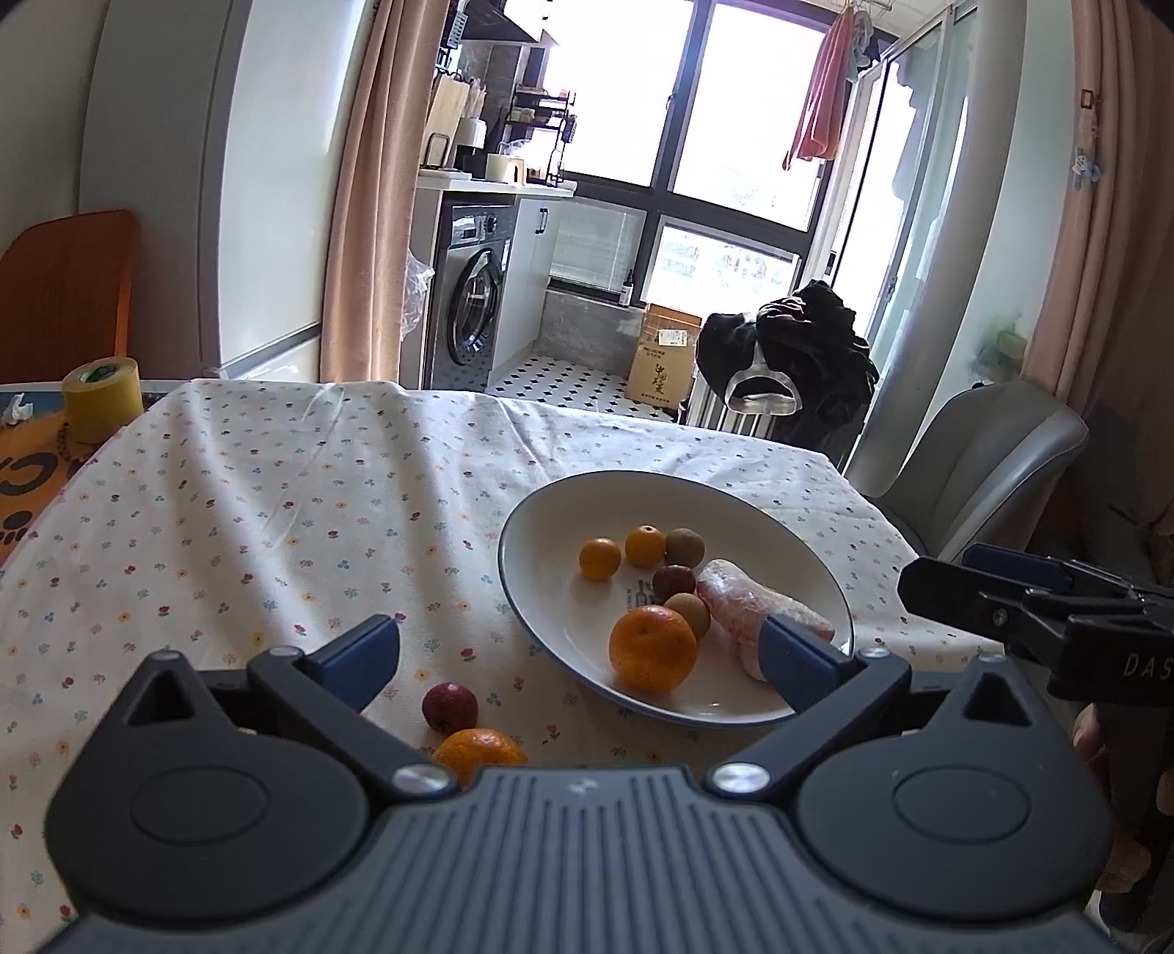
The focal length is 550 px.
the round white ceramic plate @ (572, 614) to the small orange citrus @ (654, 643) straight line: 6.3 centimetres
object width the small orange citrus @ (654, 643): 4.2 centimetres
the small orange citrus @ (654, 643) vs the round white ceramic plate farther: The round white ceramic plate
